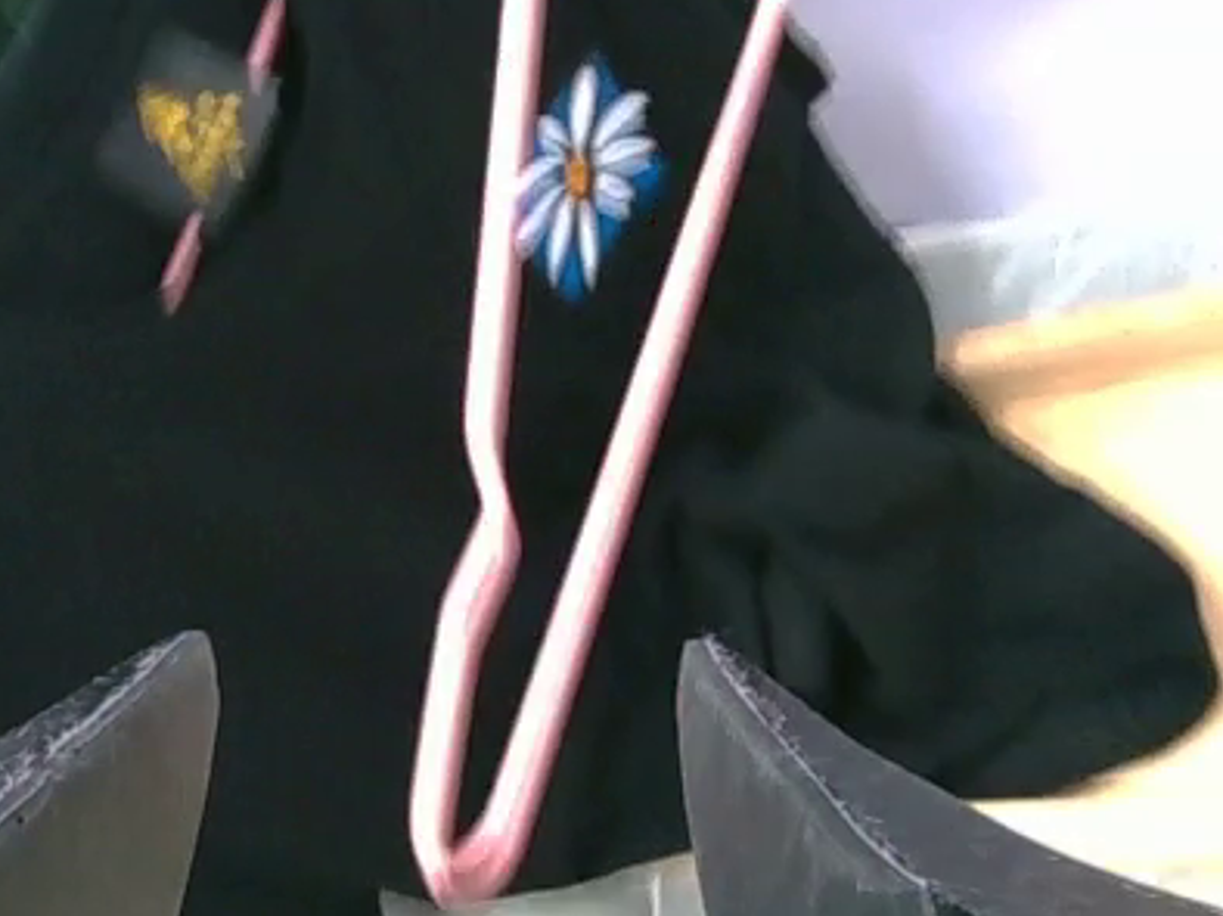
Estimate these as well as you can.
The white flower emblem at 594,169 or the black garment at 97,476, farther from camera?
(A) the black garment (B) the white flower emblem
Answer:
B
the white flower emblem at 594,169, width
(A) 5.2 cm (B) 7.8 cm (C) 11.7 cm (D) 17.5 cm
Answer:
B
From the black garment at 97,476, how far is the white flower emblem at 594,169?
(A) 25.0 cm (B) 13.6 cm (C) 46.0 cm (D) 84.7 cm
Answer:
A
